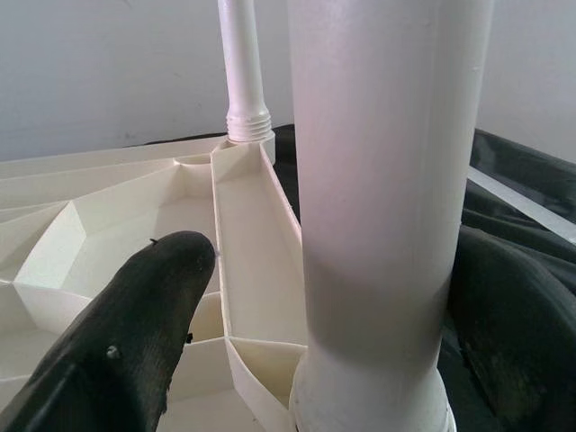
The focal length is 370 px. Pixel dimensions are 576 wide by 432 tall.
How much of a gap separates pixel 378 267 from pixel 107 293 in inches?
1.99

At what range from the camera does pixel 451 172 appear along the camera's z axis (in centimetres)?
6.5

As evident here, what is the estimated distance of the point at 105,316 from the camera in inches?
2.41

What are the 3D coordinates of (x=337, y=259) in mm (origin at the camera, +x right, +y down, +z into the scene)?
(10, 10, 74)

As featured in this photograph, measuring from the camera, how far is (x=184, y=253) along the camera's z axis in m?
0.084

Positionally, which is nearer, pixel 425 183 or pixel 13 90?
pixel 425 183

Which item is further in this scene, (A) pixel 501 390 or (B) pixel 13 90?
(B) pixel 13 90

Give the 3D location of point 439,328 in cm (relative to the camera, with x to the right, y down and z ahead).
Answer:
(3.4, 2.6, 8.2)

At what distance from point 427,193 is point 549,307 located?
27 millimetres

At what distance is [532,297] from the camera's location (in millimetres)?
64

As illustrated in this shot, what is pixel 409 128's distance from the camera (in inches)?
2.38

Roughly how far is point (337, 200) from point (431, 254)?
2.1cm

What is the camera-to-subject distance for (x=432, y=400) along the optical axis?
87 mm

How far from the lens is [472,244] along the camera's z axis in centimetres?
7.8

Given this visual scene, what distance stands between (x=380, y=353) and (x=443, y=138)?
0.046 metres

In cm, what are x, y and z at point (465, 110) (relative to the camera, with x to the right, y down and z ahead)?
(3.1, -1.7, 6.3)

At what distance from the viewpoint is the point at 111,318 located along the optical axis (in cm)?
6.1

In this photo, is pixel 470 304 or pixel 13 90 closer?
pixel 470 304

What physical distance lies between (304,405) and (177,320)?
0.045m

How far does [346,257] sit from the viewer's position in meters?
0.072
